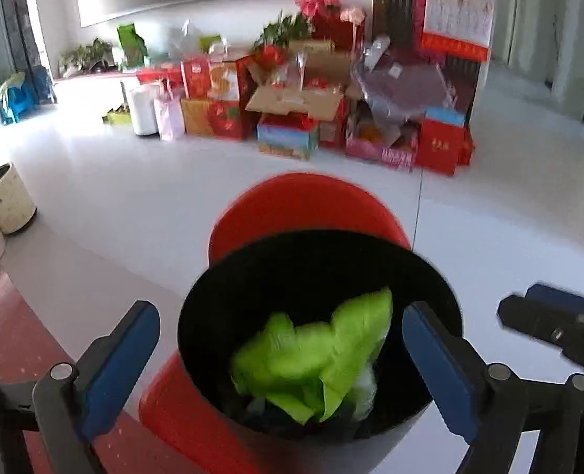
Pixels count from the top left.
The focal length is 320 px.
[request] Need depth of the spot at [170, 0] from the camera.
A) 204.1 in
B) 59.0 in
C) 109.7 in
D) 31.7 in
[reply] B
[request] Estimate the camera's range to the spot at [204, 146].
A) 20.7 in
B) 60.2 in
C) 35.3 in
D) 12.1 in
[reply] B
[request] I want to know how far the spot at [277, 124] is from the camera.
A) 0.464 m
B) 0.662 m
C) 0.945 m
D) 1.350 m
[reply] D
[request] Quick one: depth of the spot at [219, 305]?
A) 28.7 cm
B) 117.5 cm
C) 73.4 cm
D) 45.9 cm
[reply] A
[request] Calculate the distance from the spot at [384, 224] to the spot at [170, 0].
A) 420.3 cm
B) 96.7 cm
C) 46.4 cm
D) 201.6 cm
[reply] D
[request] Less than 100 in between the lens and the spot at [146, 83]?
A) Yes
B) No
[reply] A
